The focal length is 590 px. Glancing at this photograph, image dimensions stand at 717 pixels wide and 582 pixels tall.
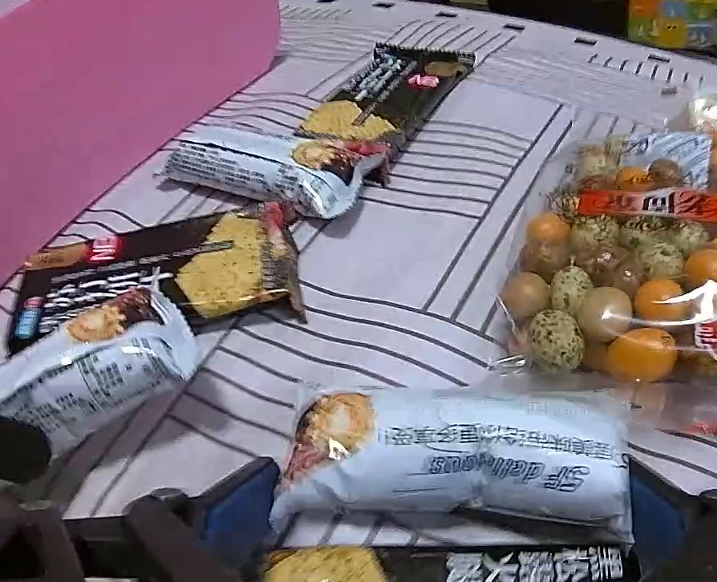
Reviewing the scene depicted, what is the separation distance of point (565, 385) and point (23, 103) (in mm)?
238

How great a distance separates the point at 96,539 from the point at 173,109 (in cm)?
26.8

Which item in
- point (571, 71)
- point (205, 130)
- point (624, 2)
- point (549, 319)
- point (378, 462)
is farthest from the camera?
point (624, 2)

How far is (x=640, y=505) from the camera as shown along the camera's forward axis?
105mm

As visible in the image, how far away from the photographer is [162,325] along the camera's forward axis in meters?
0.163

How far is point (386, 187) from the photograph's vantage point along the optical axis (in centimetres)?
25.7

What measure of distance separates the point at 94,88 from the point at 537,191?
0.683ft

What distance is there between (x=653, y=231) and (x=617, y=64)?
0.228 metres

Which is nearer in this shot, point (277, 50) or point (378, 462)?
point (378, 462)

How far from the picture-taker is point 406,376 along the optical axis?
18.3 centimetres

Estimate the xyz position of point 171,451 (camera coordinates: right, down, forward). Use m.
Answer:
(-0.058, 0.048, 0.172)

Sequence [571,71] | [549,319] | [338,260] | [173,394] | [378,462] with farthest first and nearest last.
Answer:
[571,71]
[338,260]
[173,394]
[549,319]
[378,462]

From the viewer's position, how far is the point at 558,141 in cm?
27.3

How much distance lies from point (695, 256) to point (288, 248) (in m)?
0.142

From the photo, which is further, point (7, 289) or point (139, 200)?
point (139, 200)

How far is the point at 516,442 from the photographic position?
0.423ft

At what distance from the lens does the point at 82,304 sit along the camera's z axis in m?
0.203

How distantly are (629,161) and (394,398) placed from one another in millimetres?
146

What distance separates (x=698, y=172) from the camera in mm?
200

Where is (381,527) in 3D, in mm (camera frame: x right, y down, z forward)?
(5, 60, 145)

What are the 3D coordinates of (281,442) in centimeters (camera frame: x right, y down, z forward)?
(-2.3, 4.4, 17.1)

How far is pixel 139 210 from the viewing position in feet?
0.871

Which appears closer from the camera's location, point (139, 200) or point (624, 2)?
point (139, 200)
